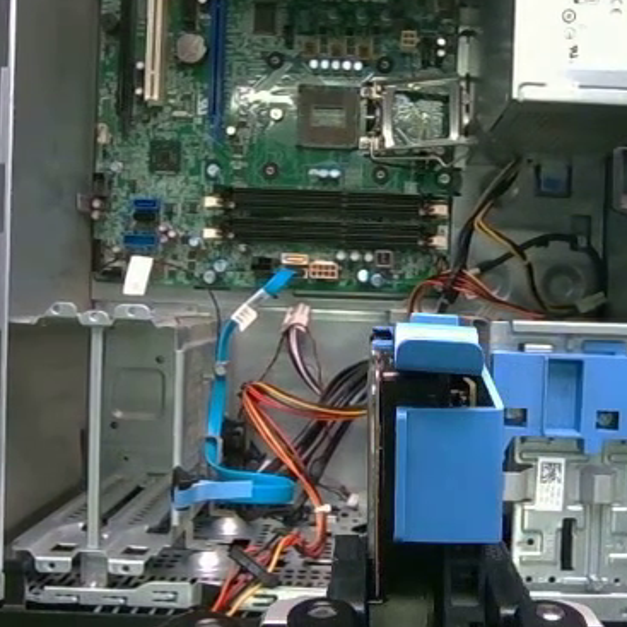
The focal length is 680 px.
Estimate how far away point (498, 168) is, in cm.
46.9
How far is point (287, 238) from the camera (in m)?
0.453
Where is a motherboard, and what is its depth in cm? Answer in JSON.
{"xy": [279, 120], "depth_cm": 45.4}
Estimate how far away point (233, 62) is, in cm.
45.6
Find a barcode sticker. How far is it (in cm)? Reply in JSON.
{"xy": [549, 468], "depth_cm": 31.6}
